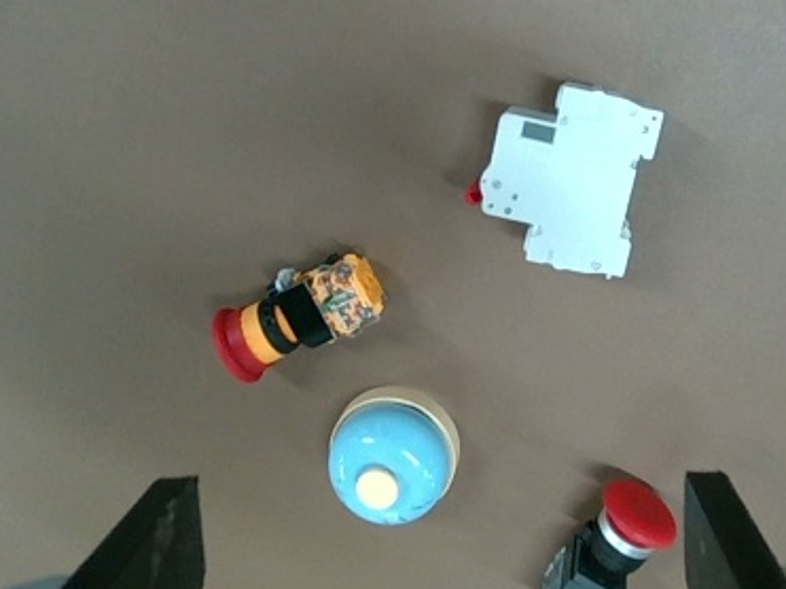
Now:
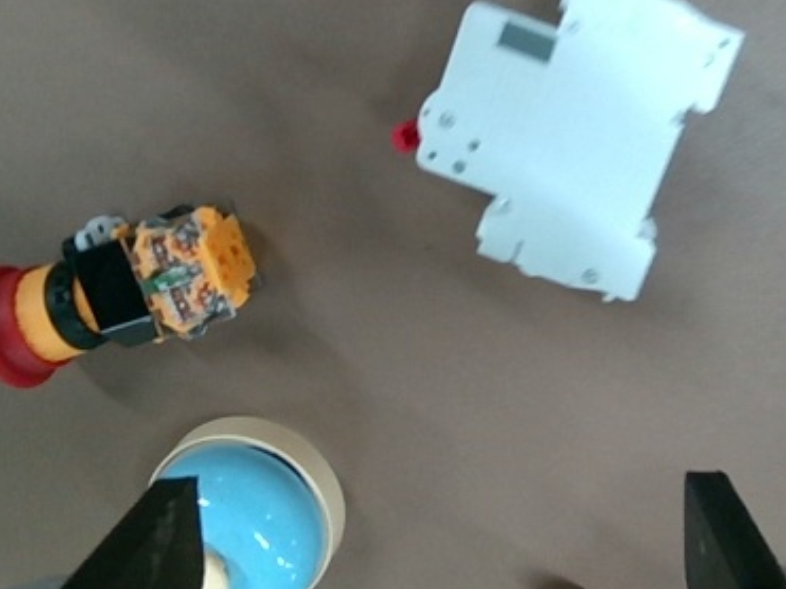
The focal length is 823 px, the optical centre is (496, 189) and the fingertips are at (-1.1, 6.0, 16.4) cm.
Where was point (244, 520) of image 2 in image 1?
[400, 447]
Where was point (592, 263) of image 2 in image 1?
[595, 257]
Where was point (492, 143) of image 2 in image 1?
[525, 194]
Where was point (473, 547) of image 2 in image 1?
[546, 452]
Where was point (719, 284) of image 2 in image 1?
[678, 259]
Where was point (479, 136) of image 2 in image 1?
[517, 191]
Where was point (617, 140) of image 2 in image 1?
[599, 183]
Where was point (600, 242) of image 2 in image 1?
[599, 244]
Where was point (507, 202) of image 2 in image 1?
[539, 228]
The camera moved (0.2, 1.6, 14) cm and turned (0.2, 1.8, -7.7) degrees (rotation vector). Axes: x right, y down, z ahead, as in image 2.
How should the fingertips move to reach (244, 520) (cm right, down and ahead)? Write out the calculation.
In image 1: (400, 447)
Lens distortion: small
Corrected for the turn = (400, 447) rotated by (-0.2, -1.8, 7.7) degrees = (339, 434)
Disparity in x = 339 - 244 = 95 px
Pixels from centre = 339 - 496 = -157 px
Depth = (focal length · move right - pixels from centre · move ahead) / disparity = (823 · 0.2 - (-157) · 14) / 95 = (164.6 - (-2198)) / 95 = 2362.6 / 95 = 24.9 cm
Right of the camera ≈ -7.7 cm
Down from the camera ≈ 10.1 cm
Offset = (right, down, depth) - fingertips = (-7.7, 10.1, 24.9) - (-1.1, 6.0, 16.4) = (-6.6, 4.1, 8.5) cm
Between the fingers? no
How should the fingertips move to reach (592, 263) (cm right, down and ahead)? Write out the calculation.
In image 1: (595, 257)
Lens distortion: small
Corrected for the turn = (595, 257) rotated by (-0.2, -1.8, 7.7) degrees = (559, 271)
Disparity in x = 559 - 592 = -33 px
Pixels from centre = 559 - 496 = 63 px
Depth = (focal length · move right - pixels from centre · move ahead) / disparity = (823 · 0.2 - 63 · 14) / (-33) = (164.6 - 882) / (-33) = -717.4 / (-33) = 21.7 cm
Right of the camera = (x - centre x) · depth / focal length = (592 - 496) · 21.7 / 823 = 2.5 cm
Down from the camera = (y - centre y) · depth / focal length = (263 - 189) · 21.7 / 823 = 2.0 cm
Offset = (right, down, depth) - fingertips = (2.5, 2.0, 21.7) - (-1.1, 6.0, 16.4) = (3.6, -4.0, 5.3) cm
Between the fingers? no
